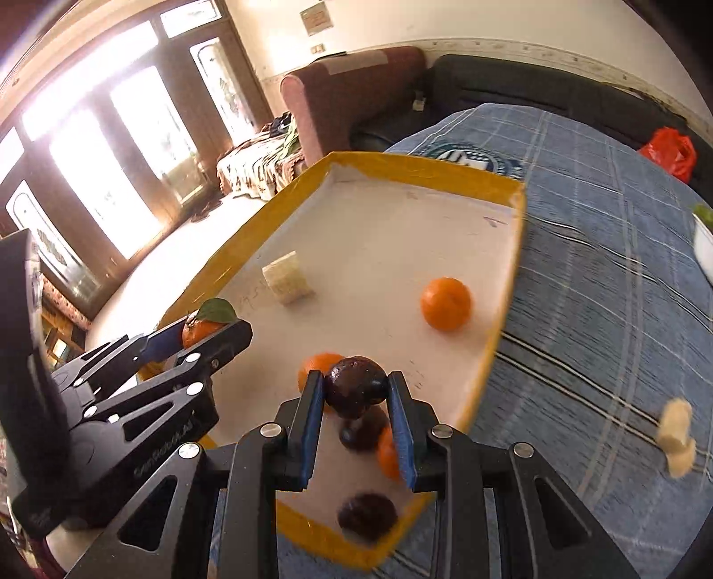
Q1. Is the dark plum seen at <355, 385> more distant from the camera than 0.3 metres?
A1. nope

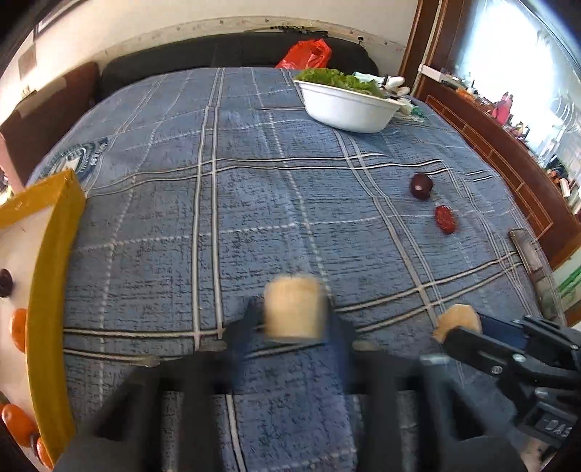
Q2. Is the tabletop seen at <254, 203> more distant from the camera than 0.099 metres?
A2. yep

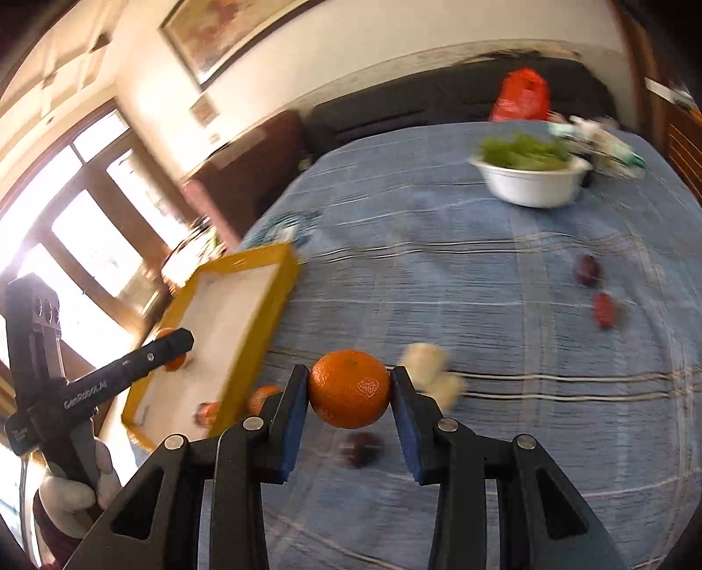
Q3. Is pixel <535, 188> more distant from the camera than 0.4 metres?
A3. nope

